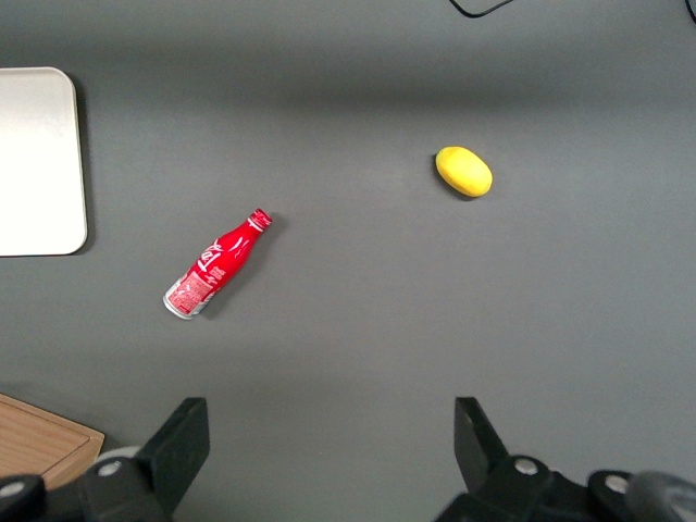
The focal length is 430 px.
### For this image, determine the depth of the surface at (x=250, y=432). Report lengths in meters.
Somewhere near 0.625 m.

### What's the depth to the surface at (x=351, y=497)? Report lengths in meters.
The surface at (x=351, y=497) sits about 0.639 m away.

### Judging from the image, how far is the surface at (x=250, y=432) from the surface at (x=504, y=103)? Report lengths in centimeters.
I get 57.6 cm.

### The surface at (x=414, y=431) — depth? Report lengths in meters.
The depth is 0.627 m.

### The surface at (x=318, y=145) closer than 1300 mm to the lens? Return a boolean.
True

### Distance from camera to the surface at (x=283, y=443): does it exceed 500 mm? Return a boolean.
True

